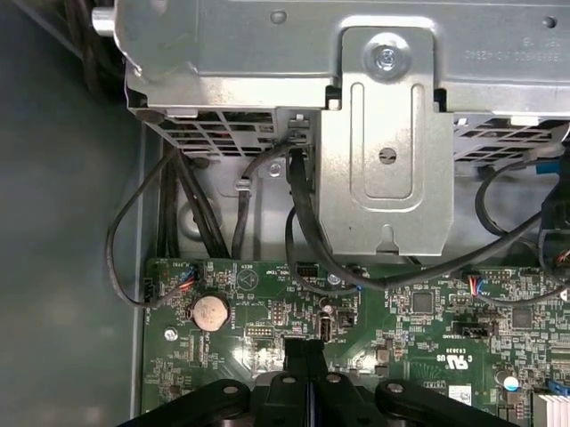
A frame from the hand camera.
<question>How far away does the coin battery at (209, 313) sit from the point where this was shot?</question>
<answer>Looking through the camera, the coin battery at (209, 313) is about 20.0 centimetres away.</answer>
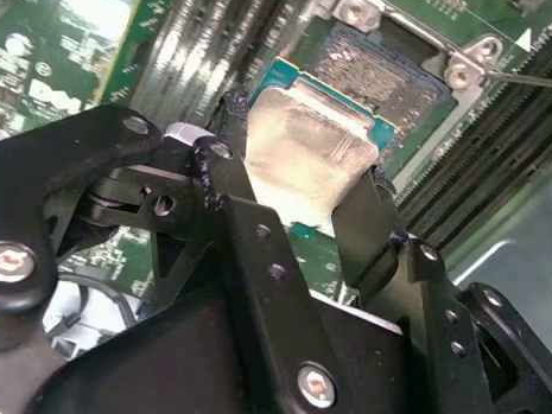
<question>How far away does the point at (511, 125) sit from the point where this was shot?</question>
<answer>Looking through the camera, the point at (511, 125) is about 18.1 centimetres away.</answer>
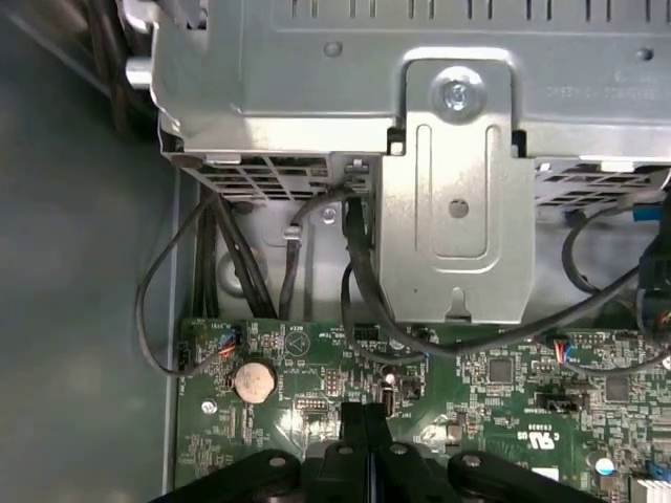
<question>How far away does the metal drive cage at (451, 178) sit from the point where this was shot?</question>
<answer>Looking through the camera, the metal drive cage at (451, 178) is about 13.0 centimetres away.</answer>
